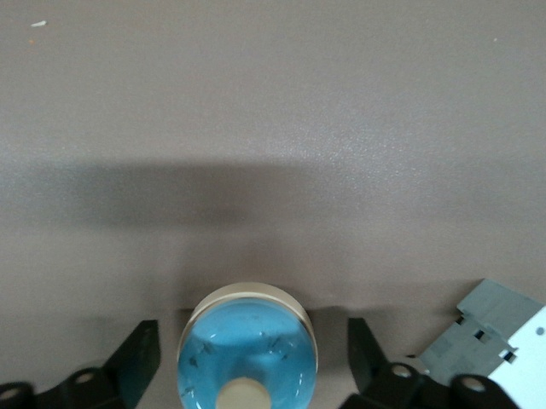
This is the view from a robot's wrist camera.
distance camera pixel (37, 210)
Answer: Approximately 15.0 cm.
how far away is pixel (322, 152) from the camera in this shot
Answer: Looks like 15.0 cm.
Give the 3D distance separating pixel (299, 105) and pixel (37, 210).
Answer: Looks like 12.9 cm.
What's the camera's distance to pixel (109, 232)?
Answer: It's roughly 15.2 cm from the lens.
